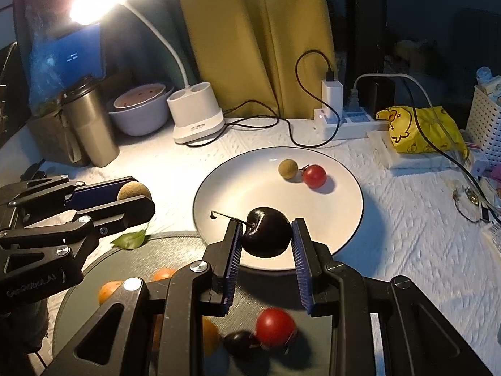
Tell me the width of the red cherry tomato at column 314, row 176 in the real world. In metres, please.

0.028

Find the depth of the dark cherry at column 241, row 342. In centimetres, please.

12.0

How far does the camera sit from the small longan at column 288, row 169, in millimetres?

272

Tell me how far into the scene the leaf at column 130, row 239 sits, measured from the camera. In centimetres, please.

22.3

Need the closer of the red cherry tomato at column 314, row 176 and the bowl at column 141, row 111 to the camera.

red cherry tomato

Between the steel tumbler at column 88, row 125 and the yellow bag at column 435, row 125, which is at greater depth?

steel tumbler

